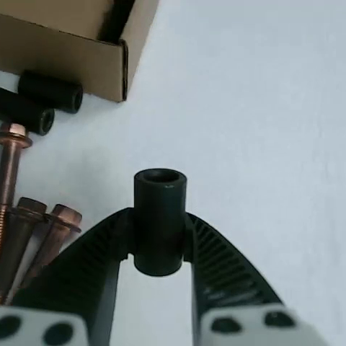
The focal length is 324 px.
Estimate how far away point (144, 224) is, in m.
0.127
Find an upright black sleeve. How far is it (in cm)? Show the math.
Pixel: (161, 217)
Opposite edges: (158, 276), (161, 169)
Span in pixels = √((161 - 158)² + (276 - 169)²) = 107 px
True span ≈ 4.4 cm
Distance = focal length · true span / span in pixels = 324 · 4.4 / 107 = 13.3 cm
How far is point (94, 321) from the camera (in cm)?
7.8
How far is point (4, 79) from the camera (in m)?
0.206
